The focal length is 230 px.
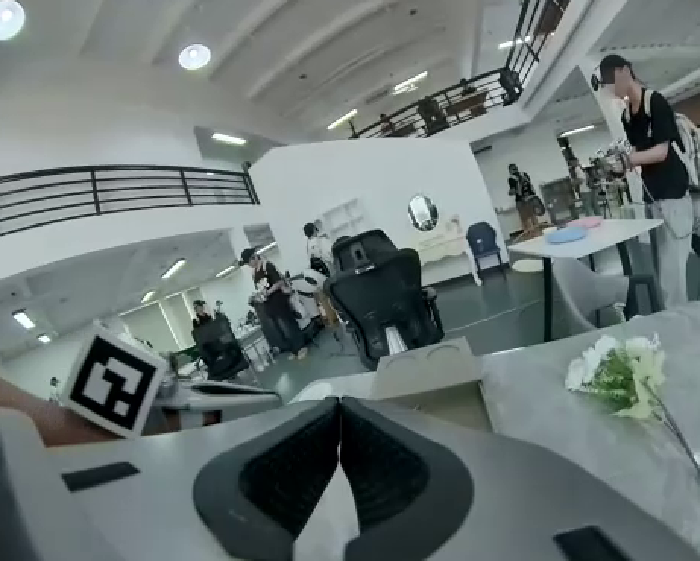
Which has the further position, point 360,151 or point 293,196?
point 293,196

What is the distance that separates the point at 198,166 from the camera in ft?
12.290

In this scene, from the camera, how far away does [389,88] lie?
253.95 inches

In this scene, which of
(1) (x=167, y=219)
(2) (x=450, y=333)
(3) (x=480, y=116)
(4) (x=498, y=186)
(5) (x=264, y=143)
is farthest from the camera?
(5) (x=264, y=143)

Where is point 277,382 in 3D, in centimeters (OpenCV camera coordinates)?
(-89.6, 126.3, 260.6)

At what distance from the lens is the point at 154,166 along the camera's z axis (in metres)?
2.854

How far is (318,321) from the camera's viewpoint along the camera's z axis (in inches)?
156.28

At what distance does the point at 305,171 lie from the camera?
3930mm

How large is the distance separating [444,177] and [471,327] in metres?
2.392

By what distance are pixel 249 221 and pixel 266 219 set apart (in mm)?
422

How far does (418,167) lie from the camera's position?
132.73 inches

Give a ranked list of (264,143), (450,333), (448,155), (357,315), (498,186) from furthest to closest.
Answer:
1. (264,143)
2. (498,186)
3. (448,155)
4. (450,333)
5. (357,315)

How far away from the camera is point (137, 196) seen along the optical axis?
2.649 meters

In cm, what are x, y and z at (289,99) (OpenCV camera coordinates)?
(-175.0, -539.8, 566.8)

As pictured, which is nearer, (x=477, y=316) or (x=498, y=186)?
(x=477, y=316)

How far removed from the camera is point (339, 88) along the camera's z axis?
5933mm

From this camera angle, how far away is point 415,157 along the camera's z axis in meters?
3.353

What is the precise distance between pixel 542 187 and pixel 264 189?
638.4 centimetres

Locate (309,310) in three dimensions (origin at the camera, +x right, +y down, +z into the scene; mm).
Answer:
(-719, 535, 3949)

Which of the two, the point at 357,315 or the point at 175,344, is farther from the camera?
the point at 175,344

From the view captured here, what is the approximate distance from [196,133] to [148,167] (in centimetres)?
199.9

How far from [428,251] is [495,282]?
1081mm

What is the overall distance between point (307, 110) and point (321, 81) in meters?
1.146
